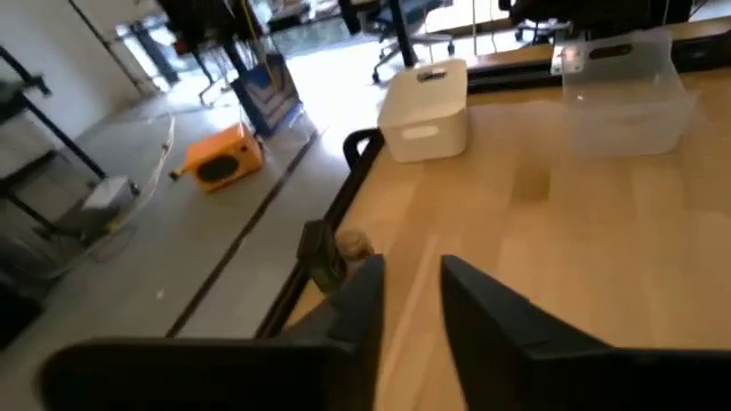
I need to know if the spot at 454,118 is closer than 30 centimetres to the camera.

no

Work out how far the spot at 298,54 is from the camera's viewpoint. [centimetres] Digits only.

357.0

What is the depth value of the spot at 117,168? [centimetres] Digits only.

326.6

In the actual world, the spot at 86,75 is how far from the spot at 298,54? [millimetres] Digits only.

2219

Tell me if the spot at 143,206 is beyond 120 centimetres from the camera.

yes

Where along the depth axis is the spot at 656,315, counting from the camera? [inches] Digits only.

13.2

